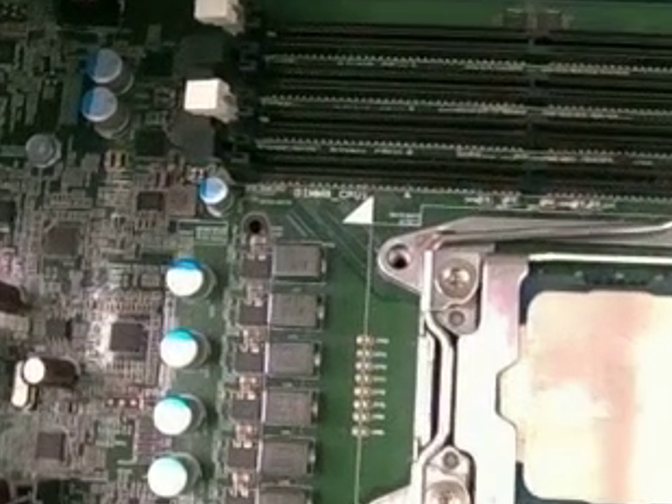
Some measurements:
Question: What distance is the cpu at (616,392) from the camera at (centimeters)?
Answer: Roughly 17.1 cm.

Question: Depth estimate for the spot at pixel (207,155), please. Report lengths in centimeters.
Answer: Roughly 17.8 cm.

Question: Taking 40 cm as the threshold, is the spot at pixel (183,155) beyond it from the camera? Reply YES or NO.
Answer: NO.

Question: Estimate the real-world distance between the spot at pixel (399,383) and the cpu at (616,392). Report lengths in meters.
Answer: Roughly 0.045 m.

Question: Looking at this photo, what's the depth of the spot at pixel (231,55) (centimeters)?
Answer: Roughly 18.5 cm.

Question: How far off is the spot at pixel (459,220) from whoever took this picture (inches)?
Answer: Roughly 7.4 in.

